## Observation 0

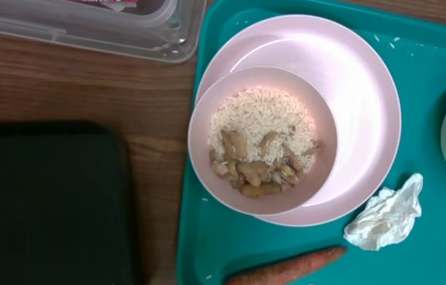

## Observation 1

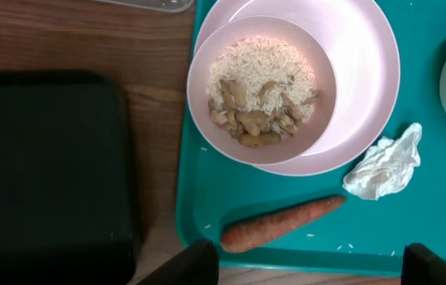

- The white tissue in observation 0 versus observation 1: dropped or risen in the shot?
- dropped
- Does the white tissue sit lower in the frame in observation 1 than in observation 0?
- no
